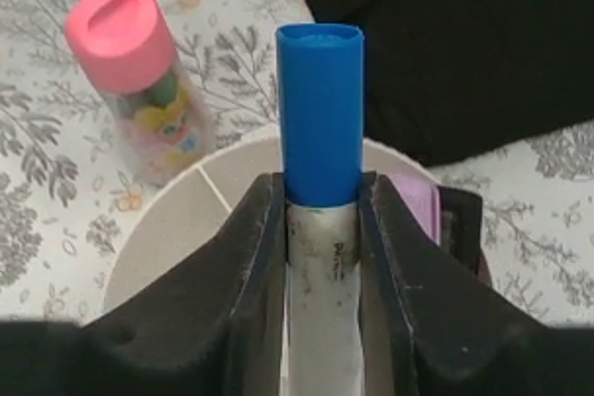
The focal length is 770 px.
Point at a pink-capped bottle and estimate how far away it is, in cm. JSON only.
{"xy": [120, 38], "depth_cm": 32.4}
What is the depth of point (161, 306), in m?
0.083
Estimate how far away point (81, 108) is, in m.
0.456
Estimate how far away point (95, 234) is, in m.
0.410
